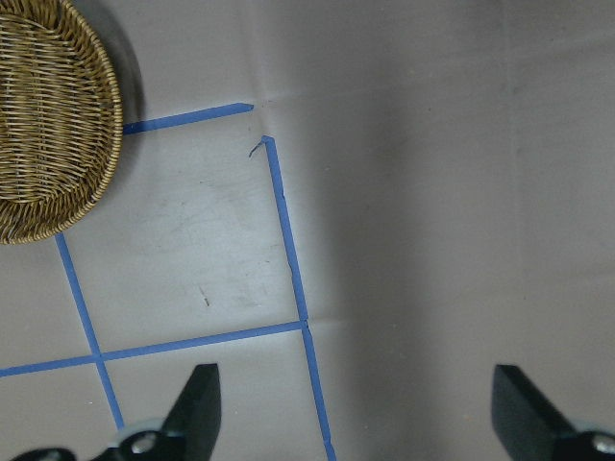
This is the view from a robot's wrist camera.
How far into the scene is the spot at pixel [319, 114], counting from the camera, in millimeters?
roughly 439 mm
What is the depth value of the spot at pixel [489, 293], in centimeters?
roughly 49.3 cm
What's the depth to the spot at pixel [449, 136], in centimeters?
roughly 44.5 cm
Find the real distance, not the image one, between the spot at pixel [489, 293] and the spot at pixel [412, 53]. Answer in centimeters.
roughly 26.6 cm
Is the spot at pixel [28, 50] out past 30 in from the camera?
no
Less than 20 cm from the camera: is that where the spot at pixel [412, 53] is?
no
